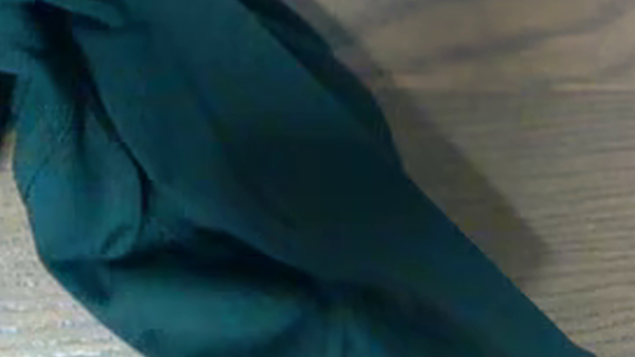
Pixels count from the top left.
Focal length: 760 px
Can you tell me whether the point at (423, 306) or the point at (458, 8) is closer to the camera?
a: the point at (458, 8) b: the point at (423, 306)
b
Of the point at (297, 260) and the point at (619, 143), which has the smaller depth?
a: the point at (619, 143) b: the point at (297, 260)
b
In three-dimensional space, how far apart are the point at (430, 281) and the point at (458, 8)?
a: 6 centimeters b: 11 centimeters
b
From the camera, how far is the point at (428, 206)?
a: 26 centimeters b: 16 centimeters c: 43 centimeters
a
